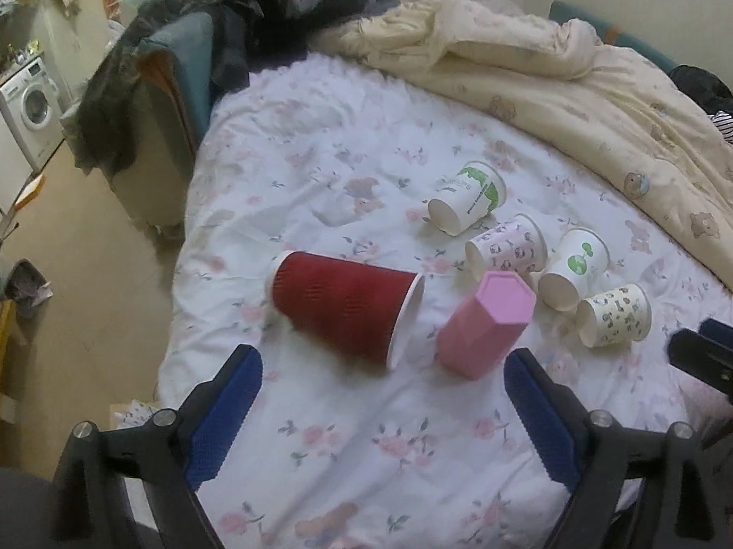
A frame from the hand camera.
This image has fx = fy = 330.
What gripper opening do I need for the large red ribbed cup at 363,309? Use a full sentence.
Edge to edge, the large red ribbed cup at 363,309 spans 7.6 cm.
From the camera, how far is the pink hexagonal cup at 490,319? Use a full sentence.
The depth of the pink hexagonal cup at 490,319 is 22.5 cm.
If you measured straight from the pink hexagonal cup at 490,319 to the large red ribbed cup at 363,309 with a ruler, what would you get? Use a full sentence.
The distance of the pink hexagonal cup at 490,319 from the large red ribbed cup at 363,309 is about 9.5 cm.
